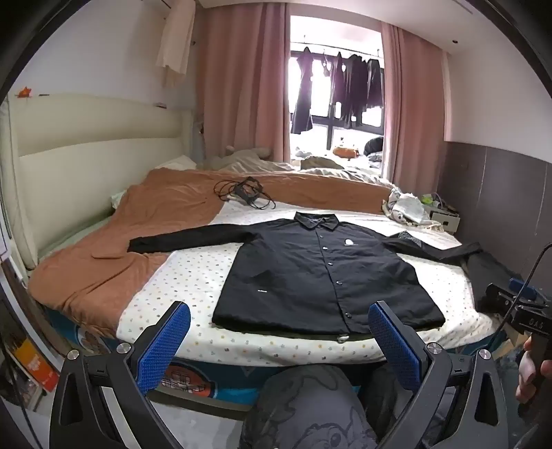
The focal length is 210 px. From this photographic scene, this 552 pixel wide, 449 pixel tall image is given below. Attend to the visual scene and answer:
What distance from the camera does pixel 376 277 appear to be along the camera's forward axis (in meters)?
0.489

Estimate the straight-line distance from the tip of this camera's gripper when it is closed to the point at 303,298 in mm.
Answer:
294

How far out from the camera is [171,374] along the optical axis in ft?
1.126

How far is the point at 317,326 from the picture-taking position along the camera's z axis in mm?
337

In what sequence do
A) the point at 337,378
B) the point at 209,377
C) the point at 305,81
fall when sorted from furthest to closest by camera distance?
the point at 305,81, the point at 209,377, the point at 337,378

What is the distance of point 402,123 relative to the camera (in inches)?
58.82

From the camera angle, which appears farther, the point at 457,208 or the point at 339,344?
the point at 457,208

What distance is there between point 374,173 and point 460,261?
146.9 centimetres

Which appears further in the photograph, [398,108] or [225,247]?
[398,108]

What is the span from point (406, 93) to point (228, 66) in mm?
1659

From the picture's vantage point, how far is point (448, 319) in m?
0.346

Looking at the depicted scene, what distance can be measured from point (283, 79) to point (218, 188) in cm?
123.2

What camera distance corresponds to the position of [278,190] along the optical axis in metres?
1.115

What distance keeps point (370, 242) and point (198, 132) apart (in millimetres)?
1791

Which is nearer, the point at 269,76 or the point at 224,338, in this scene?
the point at 224,338

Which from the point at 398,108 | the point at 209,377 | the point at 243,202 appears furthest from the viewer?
the point at 398,108

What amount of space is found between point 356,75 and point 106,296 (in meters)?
2.686

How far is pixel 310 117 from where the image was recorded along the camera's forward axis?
6.589 feet

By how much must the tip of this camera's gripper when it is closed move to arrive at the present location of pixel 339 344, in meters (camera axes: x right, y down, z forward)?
(0.105, 0.142, 0.188)

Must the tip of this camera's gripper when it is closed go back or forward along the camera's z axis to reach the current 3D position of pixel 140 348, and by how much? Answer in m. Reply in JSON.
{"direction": "back", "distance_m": 0.063}

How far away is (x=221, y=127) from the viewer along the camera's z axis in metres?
1.696

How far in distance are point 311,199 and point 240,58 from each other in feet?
5.035

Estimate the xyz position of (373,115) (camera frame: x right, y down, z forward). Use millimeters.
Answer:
(1294, -1674, 2293)

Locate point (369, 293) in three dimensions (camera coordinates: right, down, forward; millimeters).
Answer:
(205, 121, 434)

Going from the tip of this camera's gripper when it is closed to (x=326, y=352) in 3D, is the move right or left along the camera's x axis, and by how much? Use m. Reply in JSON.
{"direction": "right", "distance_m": 0.081}

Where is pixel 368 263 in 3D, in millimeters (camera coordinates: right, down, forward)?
(255, 66, 558)

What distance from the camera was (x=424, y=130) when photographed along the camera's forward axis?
1.528 m
